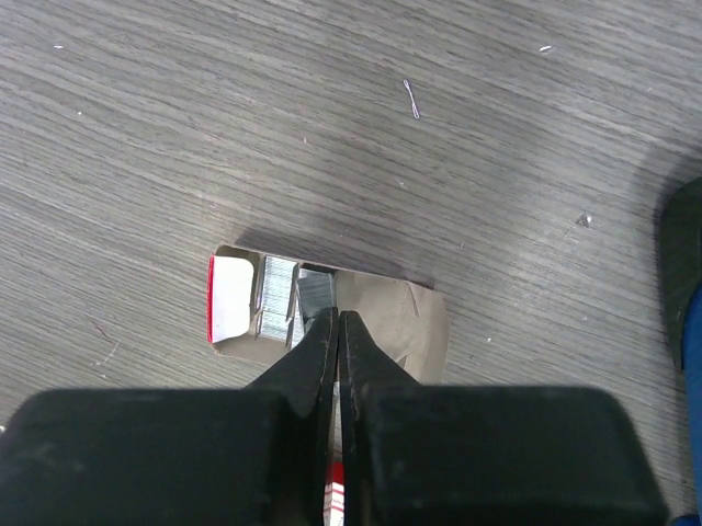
pixel <513, 265> z-depth: 15 cm
pixel <324, 361> z-depth: 10 cm
pixel <124, 215> z-depth: 17 cm
